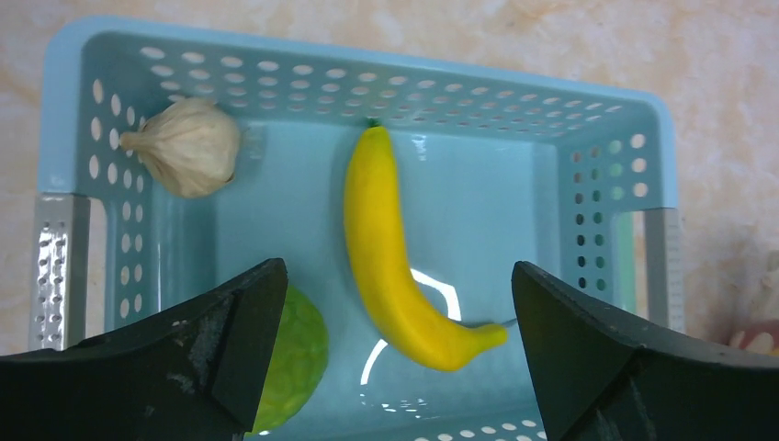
Starting from the centre of the picture, which direction leads away from the garlic bulb, right or left?
=> right
To extend this photo's scene beyond the gripper, continuing away from the garlic bulb, should I add canvas on the right or left edge?
=> right
Moving your eyes upward from the bottom of the picture, which do you hit first: the garlic bulb or the banana?
=> the banana
